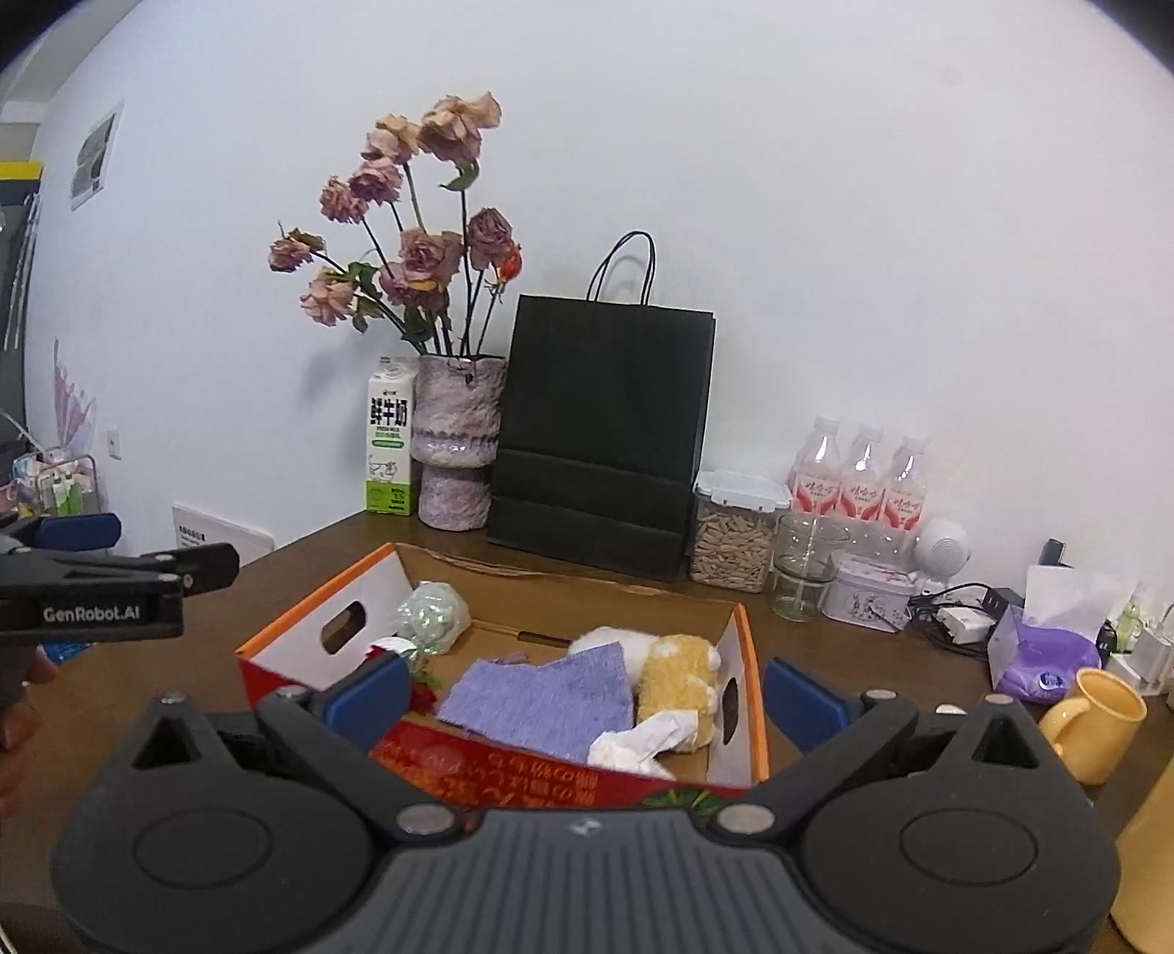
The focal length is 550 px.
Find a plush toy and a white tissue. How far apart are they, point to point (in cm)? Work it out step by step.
Plush toy: pixel (679, 677), depth ≈ 37.8 cm
White tissue: pixel (629, 750), depth ≈ 33.1 cm
Difference across the image ≈ 5.2 cm
Depth difference = 37.8 - 33.1 = 4.7 cm
Total distance = sqrt(difference across the image^2 + depth difference^2) = sqrt(5.2^2 + 4.7^2) = 7.0 cm
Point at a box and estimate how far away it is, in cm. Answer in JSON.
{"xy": [389, 389], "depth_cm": 74.2}
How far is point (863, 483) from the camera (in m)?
0.650
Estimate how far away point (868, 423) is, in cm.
65.9
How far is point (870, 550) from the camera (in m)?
0.642
